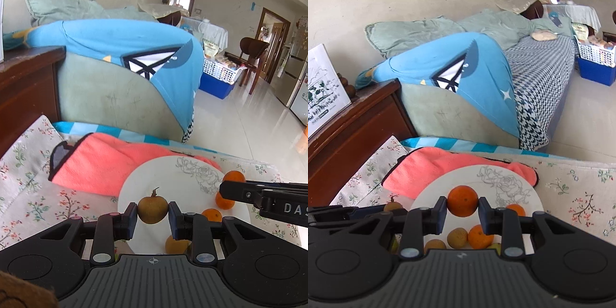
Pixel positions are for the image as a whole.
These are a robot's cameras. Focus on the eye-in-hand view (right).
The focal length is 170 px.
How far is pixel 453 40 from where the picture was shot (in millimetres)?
281

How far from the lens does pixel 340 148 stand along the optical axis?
1.164ft

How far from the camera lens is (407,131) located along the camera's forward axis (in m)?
0.52

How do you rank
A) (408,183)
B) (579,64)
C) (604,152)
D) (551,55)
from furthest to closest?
(579,64) > (551,55) > (604,152) > (408,183)

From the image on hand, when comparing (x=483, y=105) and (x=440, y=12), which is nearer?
(x=483, y=105)

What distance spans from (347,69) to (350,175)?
530 mm

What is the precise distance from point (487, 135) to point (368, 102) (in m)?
0.30

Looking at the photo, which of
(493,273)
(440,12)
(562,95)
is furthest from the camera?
(440,12)

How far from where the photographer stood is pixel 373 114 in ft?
1.37

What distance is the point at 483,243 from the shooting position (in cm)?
19.3

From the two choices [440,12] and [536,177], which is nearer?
[536,177]

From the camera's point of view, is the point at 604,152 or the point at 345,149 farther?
the point at 604,152

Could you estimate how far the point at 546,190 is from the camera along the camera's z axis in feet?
0.83

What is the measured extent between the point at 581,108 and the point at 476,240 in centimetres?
112.6

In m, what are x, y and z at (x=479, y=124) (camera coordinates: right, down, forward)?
(0.038, -0.063, 0.373)

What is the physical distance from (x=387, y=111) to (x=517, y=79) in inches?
15.23

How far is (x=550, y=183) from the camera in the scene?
261mm

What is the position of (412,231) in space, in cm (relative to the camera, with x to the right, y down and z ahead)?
(-2.2, 3.4, 7.0)

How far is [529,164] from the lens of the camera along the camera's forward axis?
30.3 cm

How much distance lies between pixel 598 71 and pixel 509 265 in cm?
170.1

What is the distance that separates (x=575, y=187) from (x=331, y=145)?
1.655ft

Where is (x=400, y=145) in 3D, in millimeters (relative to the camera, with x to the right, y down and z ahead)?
(-168, -24, 462)

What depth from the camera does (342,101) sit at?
37.7 cm
